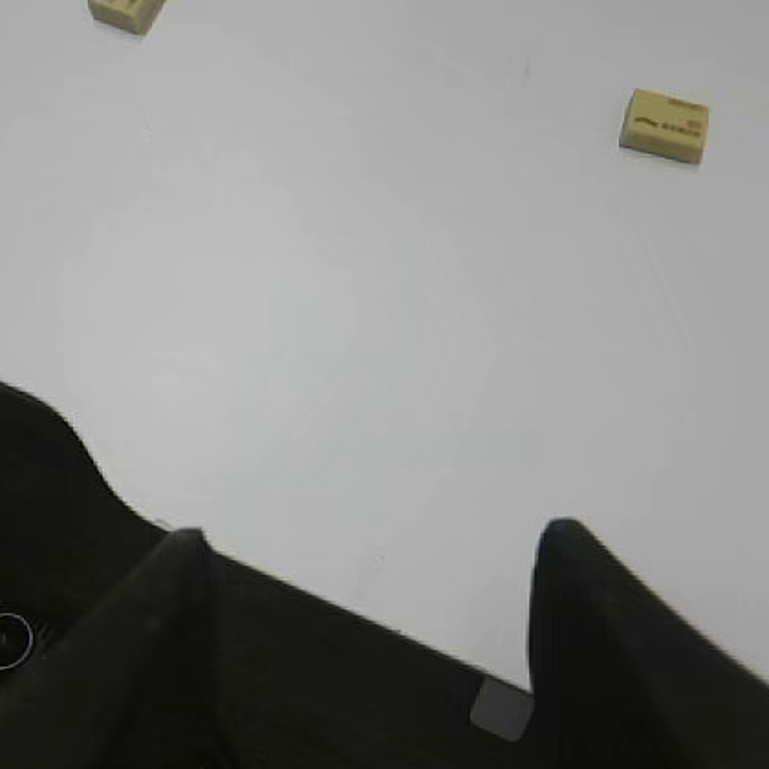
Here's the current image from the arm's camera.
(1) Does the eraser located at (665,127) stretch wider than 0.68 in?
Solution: Yep.
